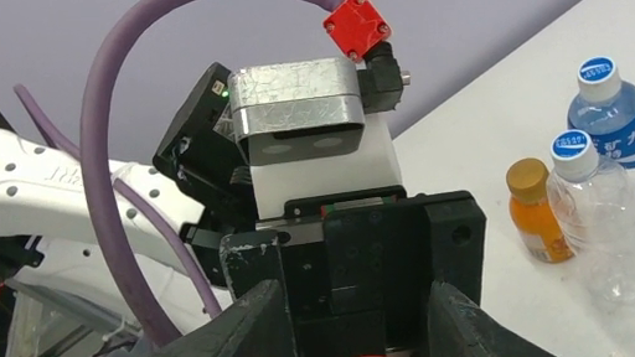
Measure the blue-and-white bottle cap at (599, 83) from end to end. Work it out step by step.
True size ≈ 3.5 cm
Edge pixels: (591, 58), (604, 99)
Apparent size = √((604 − 591)² + (99 − 58)²) = 43 px
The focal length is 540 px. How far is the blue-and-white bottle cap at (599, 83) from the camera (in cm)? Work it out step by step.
Depth = focal length × true size ÷ apparent size = 540 × 3.5 ÷ 43 = 44.0 cm
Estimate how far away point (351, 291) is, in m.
0.222
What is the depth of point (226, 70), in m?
0.262
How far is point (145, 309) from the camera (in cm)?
18.9
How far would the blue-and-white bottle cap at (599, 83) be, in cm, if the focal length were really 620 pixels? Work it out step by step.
Depth = focal length × true size ÷ apparent size = 620 × 3.5 ÷ 43 = 50.5 cm
